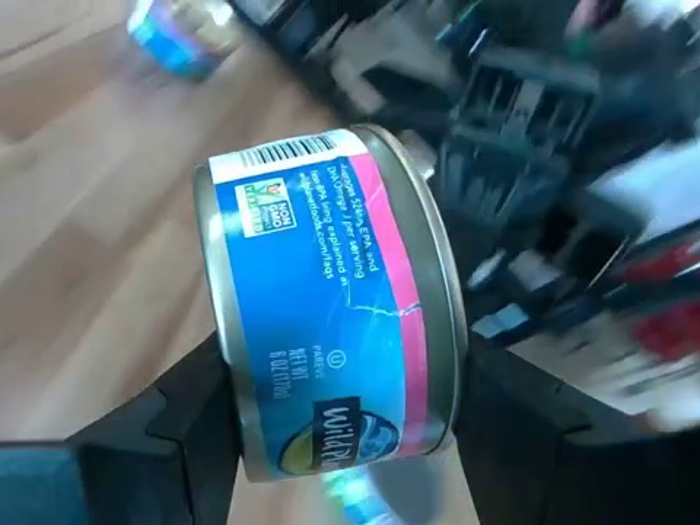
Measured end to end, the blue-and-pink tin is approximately 6.9 centimetres.
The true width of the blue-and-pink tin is 4.5 centimetres.
